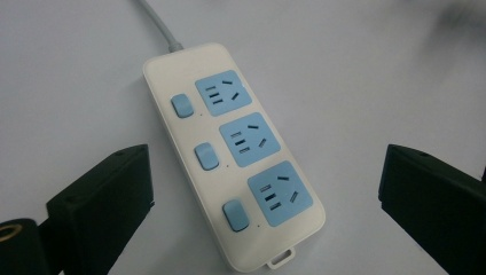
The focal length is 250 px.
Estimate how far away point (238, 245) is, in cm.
14.8
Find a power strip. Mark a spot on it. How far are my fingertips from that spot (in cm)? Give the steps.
Where the fingertips would meet: pixel (264, 154), depth: about 11.4 cm
Power strip: pixel (234, 155), depth: about 17.1 cm
Ahead = object depth - fingertip depth = 17.1 - 11.4 = 5.7 cm
Right of the fingertips: about -1.6 cm
Down from the fingertips: about 0.5 cm
Total distance = sqrt(ahead^2 + right^2 + down^2) = sqrt(5.7^2 + (-1.6)^2 + 0.5^2) = 5.9 cm
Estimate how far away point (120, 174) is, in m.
0.072
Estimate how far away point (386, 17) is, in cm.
31.0
